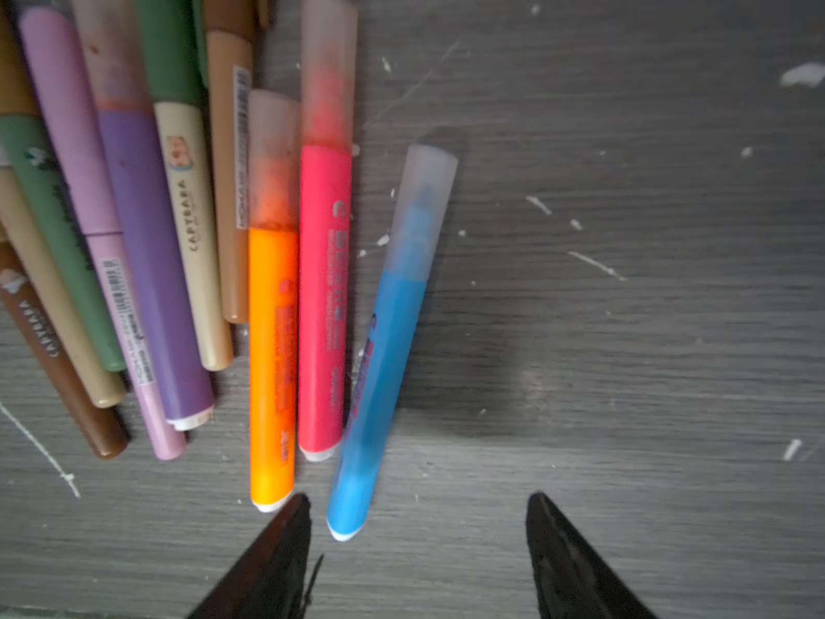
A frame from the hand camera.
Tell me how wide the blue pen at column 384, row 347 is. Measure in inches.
0.6 inches.
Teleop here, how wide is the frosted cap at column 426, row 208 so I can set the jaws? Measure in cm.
1.5 centimetres.
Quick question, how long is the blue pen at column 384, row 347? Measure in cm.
12.9 centimetres.
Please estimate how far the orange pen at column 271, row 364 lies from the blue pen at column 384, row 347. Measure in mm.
37 millimetres.
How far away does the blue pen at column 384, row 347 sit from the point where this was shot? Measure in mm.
111 millimetres.
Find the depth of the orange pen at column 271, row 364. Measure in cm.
11.3 centimetres.
